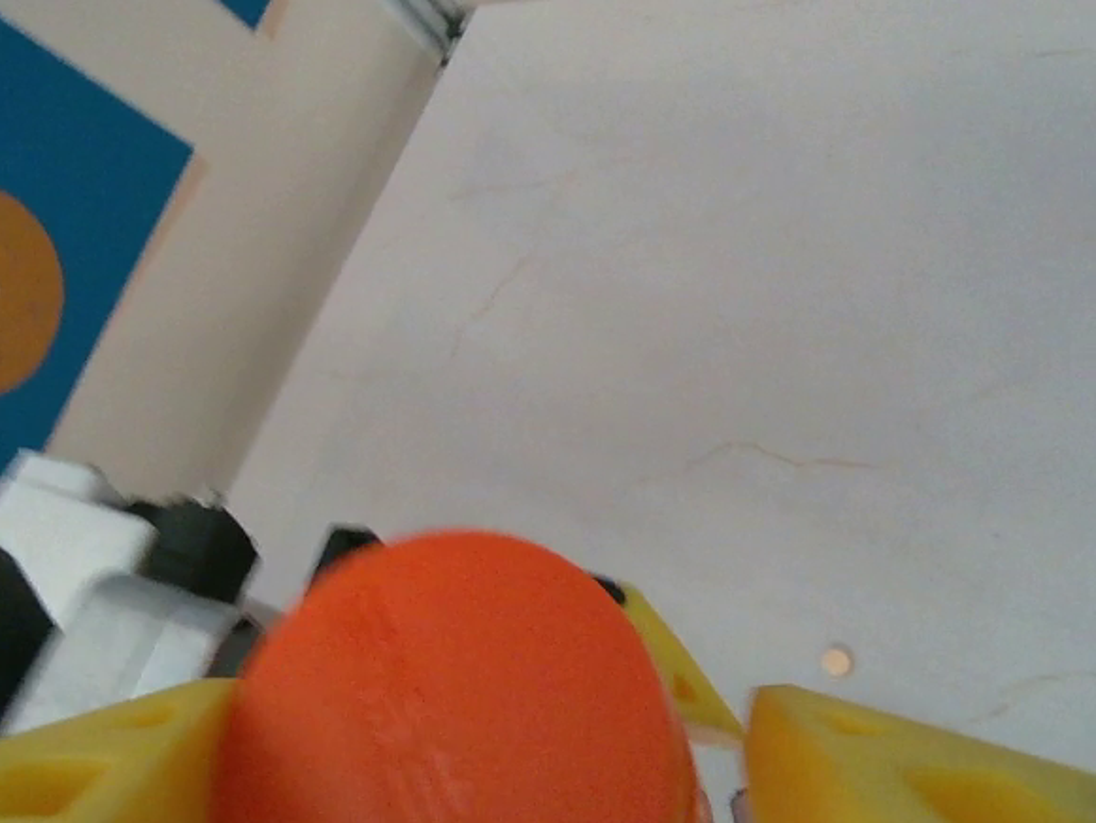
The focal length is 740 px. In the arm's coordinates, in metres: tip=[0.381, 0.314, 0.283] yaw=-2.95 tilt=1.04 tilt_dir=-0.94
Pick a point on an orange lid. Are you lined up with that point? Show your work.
Orange lid: at (451, 731)
Where the gripper would land if lowered vertically: (499, 718)
Gap right in the picture ≈ 0.010 m (as if seen from straight overhead; perspective puts the point's pixel left of the landing spot)
Gap up in the picture ≈ -0.003 m
Picture right, in the arm's axes = (cos(yaw), sin(yaw)) = (cos(-2.95), sin(-2.95)) = (-0.982, -0.190)
Picture up, in the arm's axes = (-sin(yaw), cos(yaw)) = (0.190, -0.982)
Move = gap right * picture right + gap up * picture up = 0.010 * (-0.982, -0.190) + (-0.003) * (0.190, -0.982) = (-0.010, 0.001) m
New position = tip + move = (0.381, 0.314) + (-0.010, 0.001) = (0.371, 0.315) m
Length of the move = sqrt((-0.010)^2 + 0.001^2) = 0.010 m
Lined up (within 0.02 m)? 0.010 < 0.02, so yes
